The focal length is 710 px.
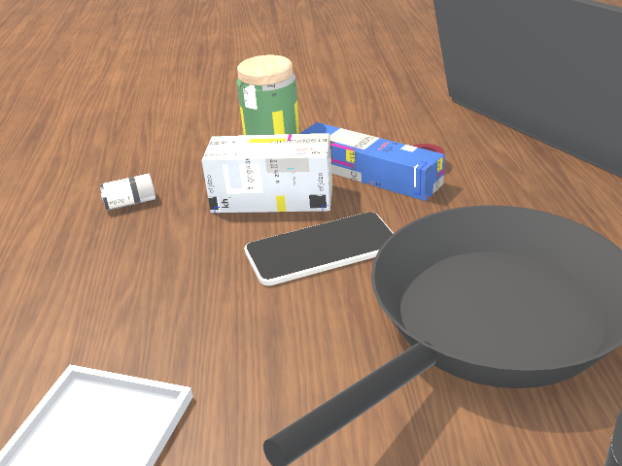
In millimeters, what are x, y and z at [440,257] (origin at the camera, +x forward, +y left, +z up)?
(736, -135, -26)

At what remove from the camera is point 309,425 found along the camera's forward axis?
0.48m

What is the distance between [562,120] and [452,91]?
20.9 centimetres

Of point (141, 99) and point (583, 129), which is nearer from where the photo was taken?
point (583, 129)

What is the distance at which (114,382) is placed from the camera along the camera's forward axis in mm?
617

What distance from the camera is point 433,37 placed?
130.8 cm

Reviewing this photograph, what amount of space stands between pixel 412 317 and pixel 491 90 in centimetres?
44.0

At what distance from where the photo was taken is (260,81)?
0.87 m

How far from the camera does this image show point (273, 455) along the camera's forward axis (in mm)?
471

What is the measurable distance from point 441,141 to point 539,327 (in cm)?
38.6

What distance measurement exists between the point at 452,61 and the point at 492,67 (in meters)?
0.08

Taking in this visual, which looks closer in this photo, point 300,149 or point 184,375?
point 184,375

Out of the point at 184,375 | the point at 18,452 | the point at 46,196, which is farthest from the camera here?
the point at 46,196

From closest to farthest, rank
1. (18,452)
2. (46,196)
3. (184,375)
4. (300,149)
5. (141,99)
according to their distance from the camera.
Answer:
(18,452)
(184,375)
(300,149)
(46,196)
(141,99)

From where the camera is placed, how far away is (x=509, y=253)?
0.74 metres

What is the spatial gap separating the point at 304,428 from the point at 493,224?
1.162 ft

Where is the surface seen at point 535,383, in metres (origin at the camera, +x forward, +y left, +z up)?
(0.580, -0.184, -0.124)

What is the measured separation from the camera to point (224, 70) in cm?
123.9

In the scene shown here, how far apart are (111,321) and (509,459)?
0.39m

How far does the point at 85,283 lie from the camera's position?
0.75 meters

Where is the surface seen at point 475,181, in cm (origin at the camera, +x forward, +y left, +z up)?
(87.2, -20.3, 6.4)

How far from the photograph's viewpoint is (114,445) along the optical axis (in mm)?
564
